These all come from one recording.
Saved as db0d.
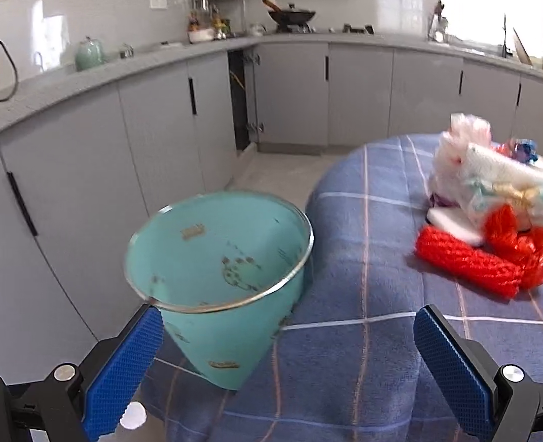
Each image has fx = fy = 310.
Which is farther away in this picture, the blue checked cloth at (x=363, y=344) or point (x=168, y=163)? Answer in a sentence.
Point (x=168, y=163), it's more distant.

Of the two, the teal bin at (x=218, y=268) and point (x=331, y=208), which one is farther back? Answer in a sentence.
The teal bin at (x=218, y=268) sits farther back.

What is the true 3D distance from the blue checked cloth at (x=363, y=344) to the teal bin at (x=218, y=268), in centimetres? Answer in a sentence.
The distance is about 31.0 cm.

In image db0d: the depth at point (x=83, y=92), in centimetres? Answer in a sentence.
I'd say 59.3 cm.

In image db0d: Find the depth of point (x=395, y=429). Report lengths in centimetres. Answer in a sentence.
It's roughly 18.2 cm from the lens.

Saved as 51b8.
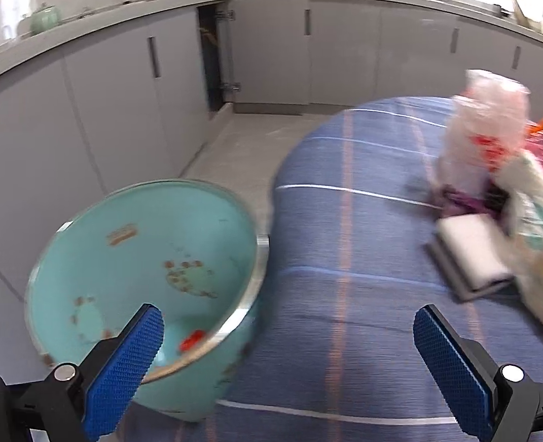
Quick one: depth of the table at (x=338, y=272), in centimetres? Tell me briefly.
About 19.2 cm from the camera.

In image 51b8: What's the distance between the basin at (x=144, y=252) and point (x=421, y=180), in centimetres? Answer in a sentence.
I get 31.8 cm.

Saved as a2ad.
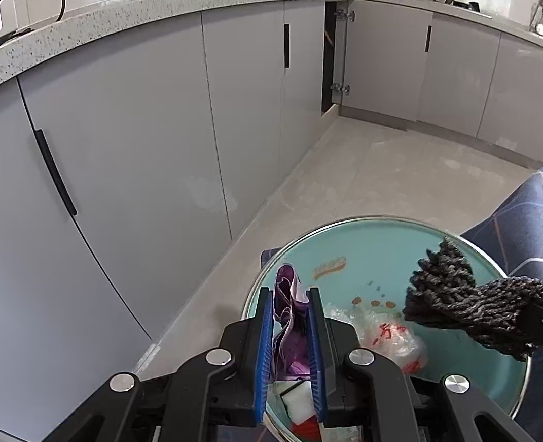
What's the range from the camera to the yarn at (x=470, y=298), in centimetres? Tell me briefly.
14.6 cm, roughly.

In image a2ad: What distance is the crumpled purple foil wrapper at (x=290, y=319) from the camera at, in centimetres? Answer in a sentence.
The crumpled purple foil wrapper at (x=290, y=319) sits about 10.9 cm away.

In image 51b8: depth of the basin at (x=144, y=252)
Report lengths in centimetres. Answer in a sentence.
It's about 35.8 cm away.

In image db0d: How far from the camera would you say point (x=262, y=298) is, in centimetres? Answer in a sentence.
It's about 27.8 cm away.

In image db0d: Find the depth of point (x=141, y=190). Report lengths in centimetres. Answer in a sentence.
It's about 89.3 cm away.

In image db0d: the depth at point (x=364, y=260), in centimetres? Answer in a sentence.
It's about 27.8 cm away.

